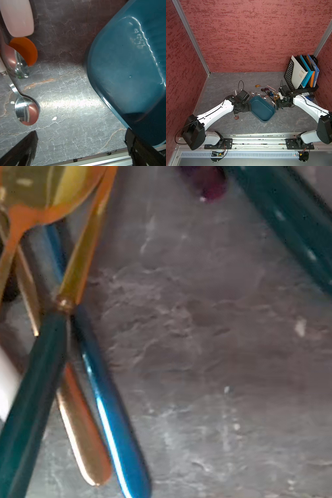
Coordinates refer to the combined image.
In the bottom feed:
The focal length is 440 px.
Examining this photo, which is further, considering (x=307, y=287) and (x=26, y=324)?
(x=307, y=287)

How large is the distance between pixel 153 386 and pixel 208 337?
26 mm

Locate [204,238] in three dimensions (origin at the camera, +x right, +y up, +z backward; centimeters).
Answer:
(1.1, 3.0, -17.4)

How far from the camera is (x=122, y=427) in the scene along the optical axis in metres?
0.168

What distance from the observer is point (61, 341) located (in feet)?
0.477

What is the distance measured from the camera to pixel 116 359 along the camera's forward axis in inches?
6.65

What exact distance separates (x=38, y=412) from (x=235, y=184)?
3.94 inches

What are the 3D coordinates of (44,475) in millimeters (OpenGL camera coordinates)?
(-46, -52, -164)

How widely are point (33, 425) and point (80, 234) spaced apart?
0.213 ft

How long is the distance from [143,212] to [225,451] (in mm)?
89

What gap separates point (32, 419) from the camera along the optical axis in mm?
142

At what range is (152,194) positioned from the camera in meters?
0.169

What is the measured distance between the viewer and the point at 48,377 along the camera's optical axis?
0.470ft

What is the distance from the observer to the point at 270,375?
0.184 metres

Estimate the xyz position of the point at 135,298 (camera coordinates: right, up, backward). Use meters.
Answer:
(-0.012, 0.011, -0.169)

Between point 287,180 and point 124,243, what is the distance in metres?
0.053

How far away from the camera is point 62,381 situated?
0.528 ft

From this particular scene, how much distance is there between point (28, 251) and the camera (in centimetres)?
15.8

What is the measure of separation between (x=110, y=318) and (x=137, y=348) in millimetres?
15
